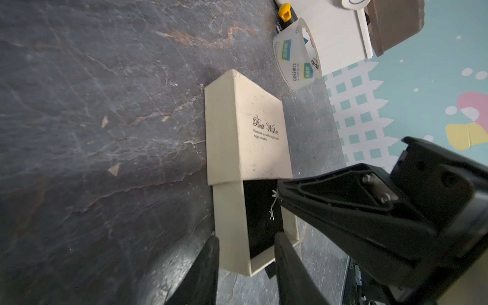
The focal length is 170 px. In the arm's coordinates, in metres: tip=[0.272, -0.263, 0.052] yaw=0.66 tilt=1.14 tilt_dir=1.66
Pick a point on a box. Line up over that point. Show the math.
Box: at (248, 154)
Going straight down, the gripper lands at: (201, 240)
Gap right in the image ≈ 0.007 m
Gap up in the image ≈ 0.054 m
Image right, in the arm's axes = (cos(yaw), sin(yaw)) = (cos(0.66), sin(0.66)) = (0.790, 0.613)
Image up, in the arm's axes = (-sin(yaw), cos(yaw)) = (-0.613, 0.790)
Move = gap right × image right + gap up × image up = 0.007 × (0.790, 0.613) + 0.054 × (-0.613, 0.790) = (-0.028, 0.047) m
Goal = tip + move = (0.272, -0.263) + (-0.028, 0.047) = (0.244, -0.216) m
Length of the move = √((-0.028)² + 0.047²) = 0.055 m
Lined up before the move (within 0.02 m)? 0.055 ≥ 0.02, so no
